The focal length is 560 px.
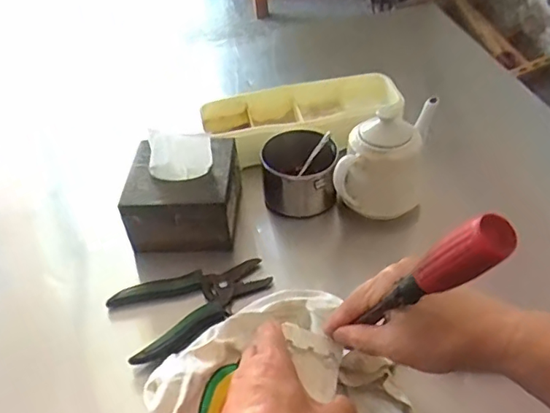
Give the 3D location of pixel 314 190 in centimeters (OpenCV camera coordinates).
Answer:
(4.6, -1.9, 64.7)

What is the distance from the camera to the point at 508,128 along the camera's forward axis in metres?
1.02

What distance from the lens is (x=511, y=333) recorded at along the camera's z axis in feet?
1.19

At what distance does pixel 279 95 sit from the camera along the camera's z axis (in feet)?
2.55

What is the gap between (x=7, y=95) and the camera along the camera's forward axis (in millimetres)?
1874

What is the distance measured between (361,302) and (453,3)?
1.60m

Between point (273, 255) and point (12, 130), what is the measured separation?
1.26m

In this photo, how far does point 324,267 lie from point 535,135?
459 mm

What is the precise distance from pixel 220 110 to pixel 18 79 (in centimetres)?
153.3

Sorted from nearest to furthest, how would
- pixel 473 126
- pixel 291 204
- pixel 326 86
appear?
pixel 291 204, pixel 326 86, pixel 473 126

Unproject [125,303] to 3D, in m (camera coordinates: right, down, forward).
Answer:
(-0.160, 0.104, 0.600)

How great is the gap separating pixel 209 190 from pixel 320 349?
232 mm

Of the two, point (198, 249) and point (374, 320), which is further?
point (198, 249)

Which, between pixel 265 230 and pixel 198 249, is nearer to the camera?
pixel 198 249

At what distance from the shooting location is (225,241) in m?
0.63

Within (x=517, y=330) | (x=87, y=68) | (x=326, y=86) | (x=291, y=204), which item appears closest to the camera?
(x=517, y=330)

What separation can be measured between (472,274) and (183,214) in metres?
0.36

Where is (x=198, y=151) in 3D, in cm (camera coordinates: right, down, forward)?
(-8.4, -6.0, 60.9)

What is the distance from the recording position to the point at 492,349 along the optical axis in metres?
0.36

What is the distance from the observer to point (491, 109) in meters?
1.07

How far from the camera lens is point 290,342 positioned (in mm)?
449

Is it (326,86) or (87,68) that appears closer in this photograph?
(326,86)

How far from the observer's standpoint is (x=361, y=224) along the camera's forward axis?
2.261 ft
